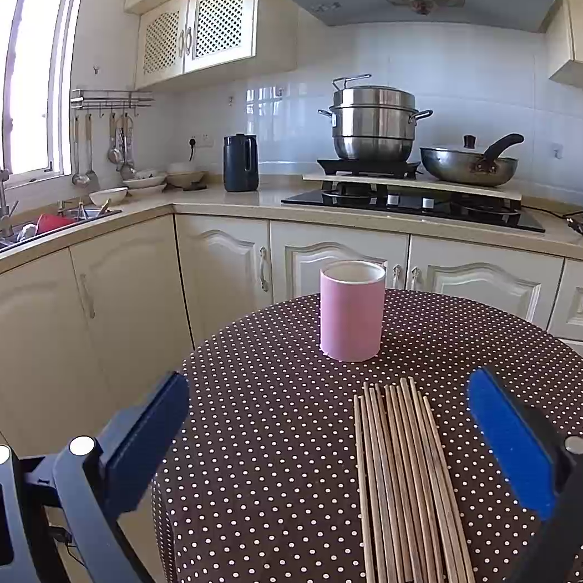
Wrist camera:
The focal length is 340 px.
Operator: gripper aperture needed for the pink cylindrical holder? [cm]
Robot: 7.9 cm
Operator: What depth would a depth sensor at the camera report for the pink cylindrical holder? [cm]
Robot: 40.7 cm
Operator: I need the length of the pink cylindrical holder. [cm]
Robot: 13.7 cm
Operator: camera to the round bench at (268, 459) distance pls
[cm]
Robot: 28.1 cm
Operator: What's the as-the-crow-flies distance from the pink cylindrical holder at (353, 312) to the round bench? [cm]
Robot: 19.8 cm
